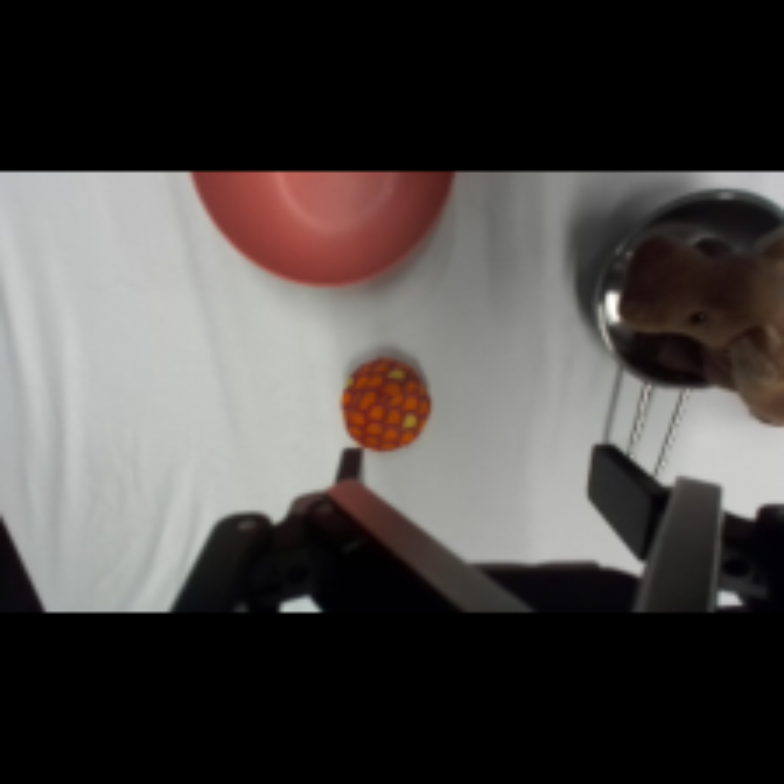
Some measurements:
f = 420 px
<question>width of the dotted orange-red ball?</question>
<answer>approximately 2.6 in</answer>
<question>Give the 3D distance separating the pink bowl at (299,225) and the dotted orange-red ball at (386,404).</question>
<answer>approximately 6.1 in</answer>
